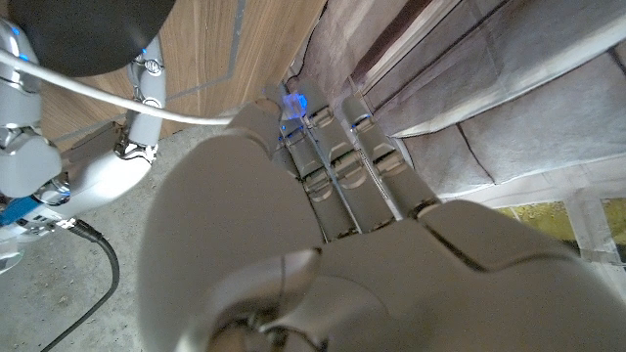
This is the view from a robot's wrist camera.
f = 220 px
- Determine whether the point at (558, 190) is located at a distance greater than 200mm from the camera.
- Yes.
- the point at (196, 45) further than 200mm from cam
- Yes.
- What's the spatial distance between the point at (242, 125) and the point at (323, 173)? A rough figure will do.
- Around 56mm.
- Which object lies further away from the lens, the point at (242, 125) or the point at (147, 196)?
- Probably the point at (147, 196).
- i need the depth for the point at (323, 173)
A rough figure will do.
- Roughly 123mm from the viewpoint.
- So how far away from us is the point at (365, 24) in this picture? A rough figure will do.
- 508mm from the camera.
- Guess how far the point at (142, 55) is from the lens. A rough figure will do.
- The point at (142, 55) sits about 185mm away.
